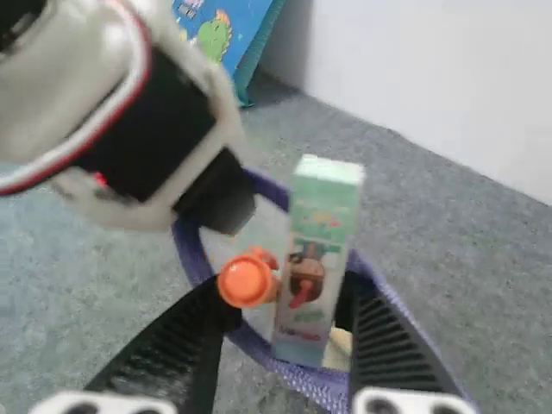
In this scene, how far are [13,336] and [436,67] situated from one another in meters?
0.50

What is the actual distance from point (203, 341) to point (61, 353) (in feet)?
0.82

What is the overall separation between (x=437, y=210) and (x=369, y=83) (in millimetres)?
227

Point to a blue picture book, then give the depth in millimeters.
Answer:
(226, 28), 542 millimeters

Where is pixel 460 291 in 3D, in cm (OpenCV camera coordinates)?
(14.8, 7.0, 32.7)

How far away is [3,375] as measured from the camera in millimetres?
272

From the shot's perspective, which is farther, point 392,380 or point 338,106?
point 338,106

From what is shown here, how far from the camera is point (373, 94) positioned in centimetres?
54.1

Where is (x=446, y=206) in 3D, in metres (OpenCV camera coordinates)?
(0.169, -0.001, 0.405)

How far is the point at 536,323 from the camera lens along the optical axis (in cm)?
30.6

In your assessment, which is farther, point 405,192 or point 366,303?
point 405,192

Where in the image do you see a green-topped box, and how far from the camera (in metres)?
(315,260), 0.111 metres

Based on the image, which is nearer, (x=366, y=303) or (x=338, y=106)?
(x=366, y=303)

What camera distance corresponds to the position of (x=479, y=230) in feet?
1.24

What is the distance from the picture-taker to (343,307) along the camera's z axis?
117mm

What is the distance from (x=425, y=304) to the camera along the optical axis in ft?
1.04

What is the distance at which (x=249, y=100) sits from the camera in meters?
0.57

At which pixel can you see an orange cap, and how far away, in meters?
(248,278), 0.106 meters

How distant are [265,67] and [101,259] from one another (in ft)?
1.47

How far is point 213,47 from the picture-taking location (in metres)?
0.55
